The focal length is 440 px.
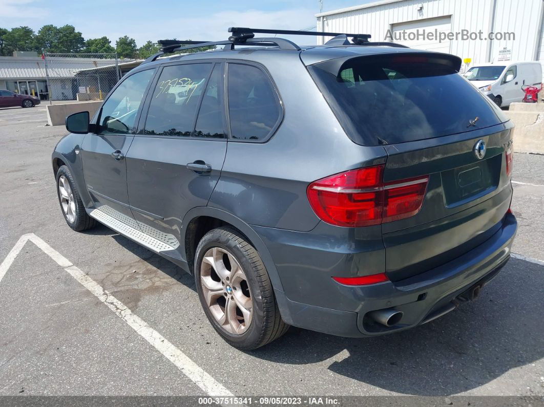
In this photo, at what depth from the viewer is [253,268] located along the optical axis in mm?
2578

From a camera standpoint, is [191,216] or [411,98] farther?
[191,216]

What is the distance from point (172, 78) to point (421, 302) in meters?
2.50

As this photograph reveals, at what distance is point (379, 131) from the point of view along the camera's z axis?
2.27m

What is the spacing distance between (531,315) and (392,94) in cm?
198

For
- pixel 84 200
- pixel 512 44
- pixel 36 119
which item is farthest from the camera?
pixel 36 119

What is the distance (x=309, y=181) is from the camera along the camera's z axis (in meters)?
2.26

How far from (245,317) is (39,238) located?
3.63 meters

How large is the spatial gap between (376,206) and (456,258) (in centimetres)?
75

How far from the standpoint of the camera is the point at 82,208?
510 cm

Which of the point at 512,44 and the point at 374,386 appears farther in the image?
the point at 512,44

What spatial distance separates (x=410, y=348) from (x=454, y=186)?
1135mm

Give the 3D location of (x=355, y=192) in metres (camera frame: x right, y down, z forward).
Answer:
(0.41, -0.05, 2.15)

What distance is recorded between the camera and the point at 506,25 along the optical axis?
20.1m

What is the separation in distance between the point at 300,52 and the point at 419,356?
202cm

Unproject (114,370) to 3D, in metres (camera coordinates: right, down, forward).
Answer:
(-0.99, 1.06, 2.80)

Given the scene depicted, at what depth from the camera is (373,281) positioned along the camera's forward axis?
2225mm

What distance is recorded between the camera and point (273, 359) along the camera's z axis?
2.85 metres

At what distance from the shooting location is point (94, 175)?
4.45 metres

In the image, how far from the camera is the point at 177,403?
2.49 m

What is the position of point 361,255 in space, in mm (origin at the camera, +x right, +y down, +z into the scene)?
(442, 258, 2182)

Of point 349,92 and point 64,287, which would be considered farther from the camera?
point 64,287

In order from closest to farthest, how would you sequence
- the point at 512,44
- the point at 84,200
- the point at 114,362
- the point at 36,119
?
the point at 114,362 < the point at 84,200 < the point at 512,44 < the point at 36,119
